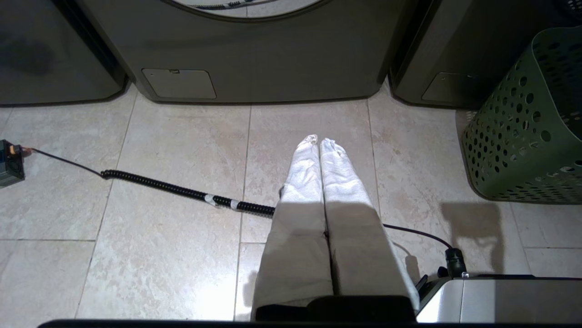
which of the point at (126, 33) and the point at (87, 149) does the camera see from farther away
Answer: The point at (87, 149).
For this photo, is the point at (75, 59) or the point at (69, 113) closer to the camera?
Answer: The point at (75, 59).
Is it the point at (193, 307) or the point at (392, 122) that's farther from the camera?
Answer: The point at (392, 122).
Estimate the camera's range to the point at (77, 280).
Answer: About 26 inches.
